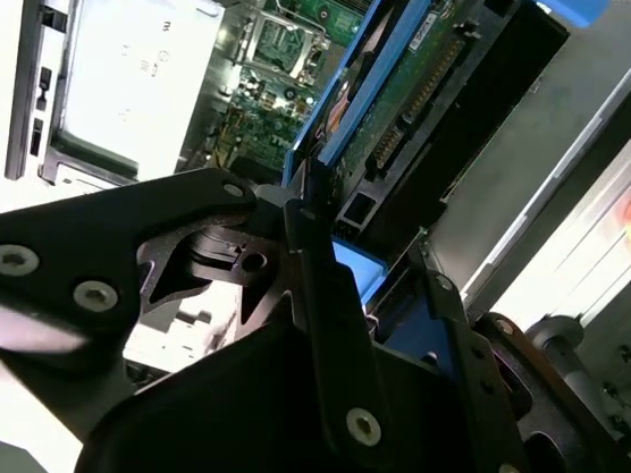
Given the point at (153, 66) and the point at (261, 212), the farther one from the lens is the point at (153, 66).
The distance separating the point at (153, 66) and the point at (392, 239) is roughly 8 inches.
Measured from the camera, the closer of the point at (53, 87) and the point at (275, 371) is the point at (275, 371).
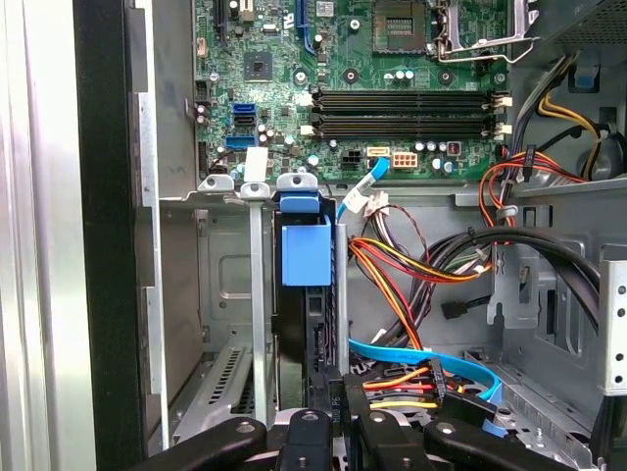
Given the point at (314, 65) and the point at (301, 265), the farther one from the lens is the point at (314, 65).
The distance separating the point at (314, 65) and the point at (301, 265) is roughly 8 inches.
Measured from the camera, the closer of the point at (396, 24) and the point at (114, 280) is the point at (114, 280).
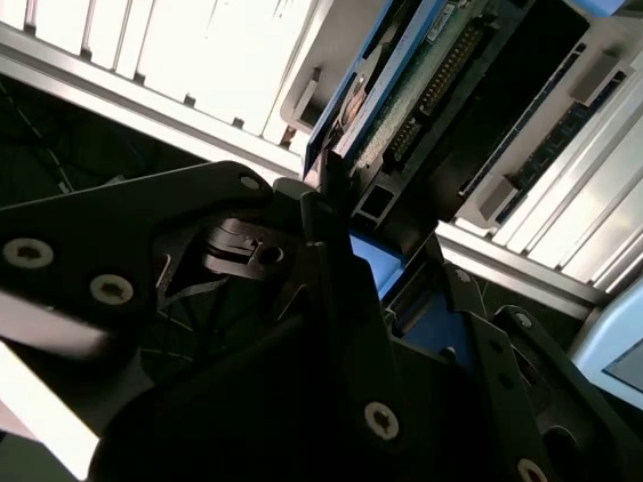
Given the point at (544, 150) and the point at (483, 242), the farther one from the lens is the point at (483, 242).
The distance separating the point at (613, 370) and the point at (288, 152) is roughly 15 inches.
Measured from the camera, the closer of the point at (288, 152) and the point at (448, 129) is the point at (448, 129).
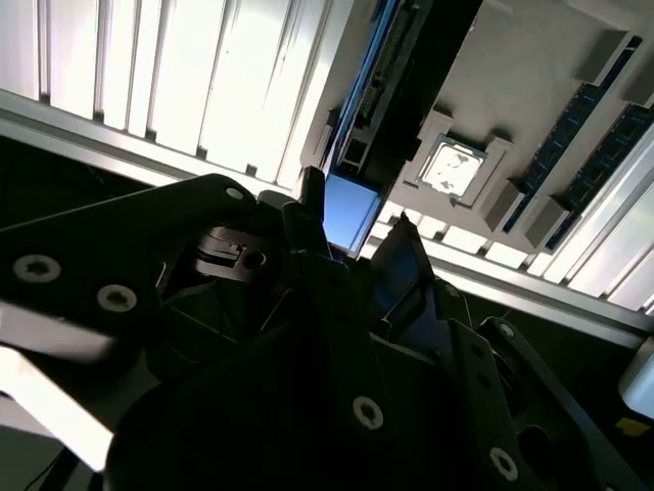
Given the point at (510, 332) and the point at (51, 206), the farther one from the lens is the point at (51, 206).
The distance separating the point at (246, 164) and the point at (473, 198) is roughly 7 inches.
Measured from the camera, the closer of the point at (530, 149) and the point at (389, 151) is the point at (389, 151).
